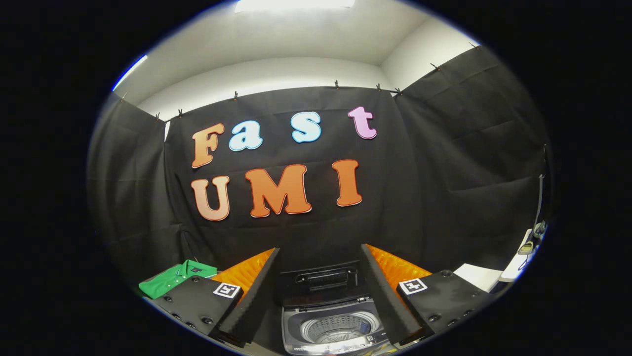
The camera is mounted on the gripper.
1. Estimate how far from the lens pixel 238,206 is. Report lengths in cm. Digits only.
91.8
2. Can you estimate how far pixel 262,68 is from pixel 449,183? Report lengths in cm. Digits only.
191.8
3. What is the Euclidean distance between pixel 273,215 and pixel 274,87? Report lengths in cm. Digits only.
114.7
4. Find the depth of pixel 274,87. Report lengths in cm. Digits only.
106.5
